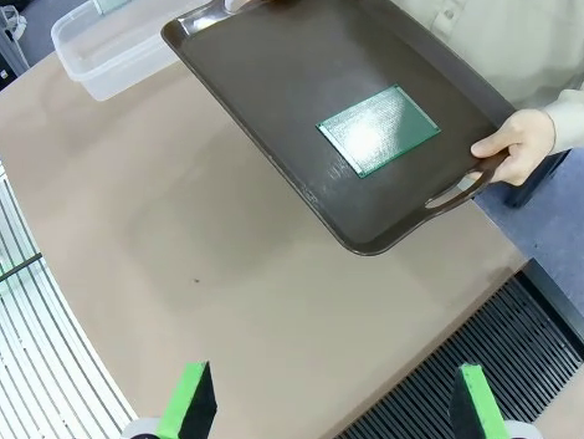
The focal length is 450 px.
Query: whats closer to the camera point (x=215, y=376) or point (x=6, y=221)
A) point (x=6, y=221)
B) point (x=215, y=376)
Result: B)
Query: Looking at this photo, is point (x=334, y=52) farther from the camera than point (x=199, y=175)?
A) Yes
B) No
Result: B)
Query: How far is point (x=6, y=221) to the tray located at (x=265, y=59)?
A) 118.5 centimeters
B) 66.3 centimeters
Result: B)
